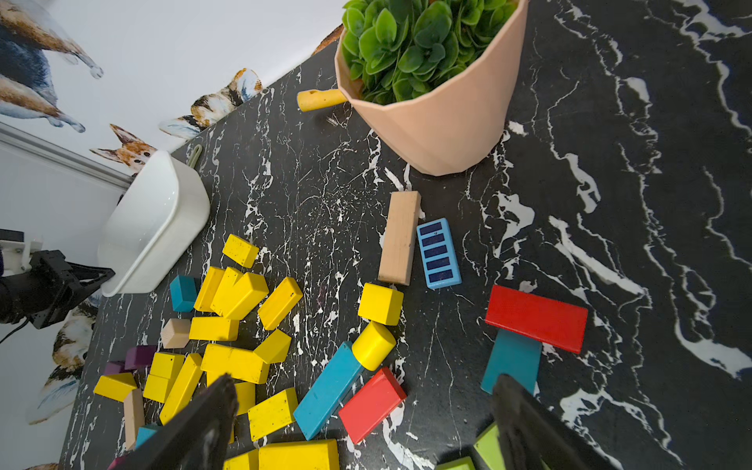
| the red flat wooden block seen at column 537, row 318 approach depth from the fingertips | 0.086 meters |
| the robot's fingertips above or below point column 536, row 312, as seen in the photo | below |
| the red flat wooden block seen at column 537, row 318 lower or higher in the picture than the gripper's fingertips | higher |
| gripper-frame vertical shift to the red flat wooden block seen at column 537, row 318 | down: 0.046 meters |
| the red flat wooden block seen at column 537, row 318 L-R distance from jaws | right: 0.124 meters |
